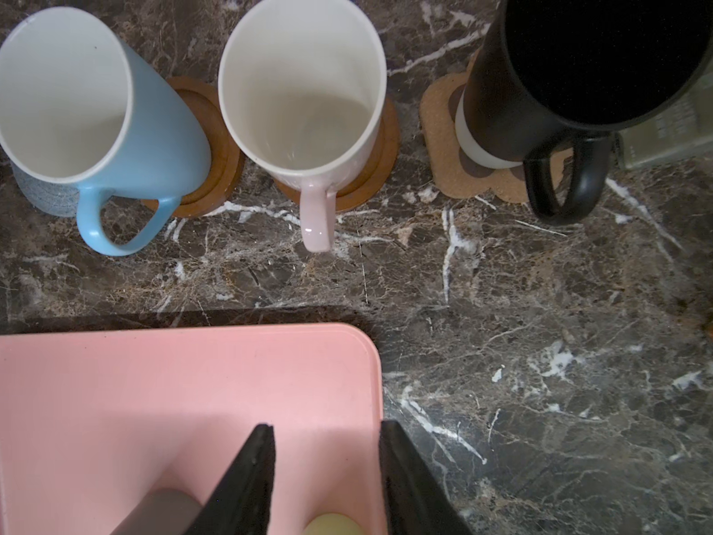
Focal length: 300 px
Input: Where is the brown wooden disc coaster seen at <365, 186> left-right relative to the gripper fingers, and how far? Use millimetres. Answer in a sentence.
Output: That's 32 millimetres to the right.
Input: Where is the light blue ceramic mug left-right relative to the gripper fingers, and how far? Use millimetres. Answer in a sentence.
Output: That's 159 millimetres to the left.
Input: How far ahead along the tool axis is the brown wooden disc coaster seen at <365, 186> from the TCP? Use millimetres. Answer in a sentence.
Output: That'd be 178 millimetres.
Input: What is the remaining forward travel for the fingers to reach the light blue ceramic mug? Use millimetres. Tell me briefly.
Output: 168 millimetres from the fingertips.
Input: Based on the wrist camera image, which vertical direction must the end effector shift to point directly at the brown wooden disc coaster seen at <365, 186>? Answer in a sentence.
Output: Head up to aim at the brown wooden disc coaster seen at <365, 186>.
